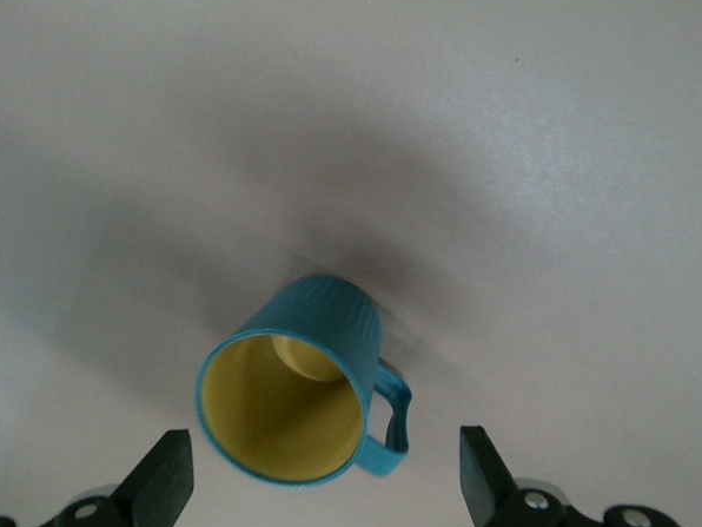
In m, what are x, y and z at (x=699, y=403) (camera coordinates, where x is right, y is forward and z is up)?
(0.206, 0.264, -0.083)

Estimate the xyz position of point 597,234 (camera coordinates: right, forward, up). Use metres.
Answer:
(0.138, 0.252, 0.016)

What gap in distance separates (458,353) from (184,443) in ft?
0.61

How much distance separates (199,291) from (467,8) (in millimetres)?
232

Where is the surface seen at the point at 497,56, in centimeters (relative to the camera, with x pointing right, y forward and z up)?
(7.7, 23.9, 10.9)

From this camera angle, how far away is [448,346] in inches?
11.16

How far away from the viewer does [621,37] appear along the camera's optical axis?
22.7 cm

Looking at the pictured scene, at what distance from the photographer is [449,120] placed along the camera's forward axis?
0.826 ft

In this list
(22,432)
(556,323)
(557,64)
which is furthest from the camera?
(22,432)

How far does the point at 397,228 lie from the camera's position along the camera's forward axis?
27.1 cm

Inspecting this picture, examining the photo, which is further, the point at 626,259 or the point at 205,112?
the point at 205,112

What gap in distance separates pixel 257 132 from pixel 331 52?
63 millimetres

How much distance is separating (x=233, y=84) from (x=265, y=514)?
305mm

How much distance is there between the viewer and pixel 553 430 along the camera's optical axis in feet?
0.93

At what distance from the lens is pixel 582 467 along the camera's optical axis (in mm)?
287

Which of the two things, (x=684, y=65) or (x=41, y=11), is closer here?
(x=684, y=65)

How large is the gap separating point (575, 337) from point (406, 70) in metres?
0.18

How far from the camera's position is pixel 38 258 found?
323 mm

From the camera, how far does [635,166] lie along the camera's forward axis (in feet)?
0.79

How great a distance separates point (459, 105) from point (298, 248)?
4.94 inches

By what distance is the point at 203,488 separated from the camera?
348 mm

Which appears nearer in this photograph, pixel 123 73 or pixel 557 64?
pixel 557 64

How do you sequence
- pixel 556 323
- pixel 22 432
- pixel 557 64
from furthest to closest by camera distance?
pixel 22 432
pixel 556 323
pixel 557 64
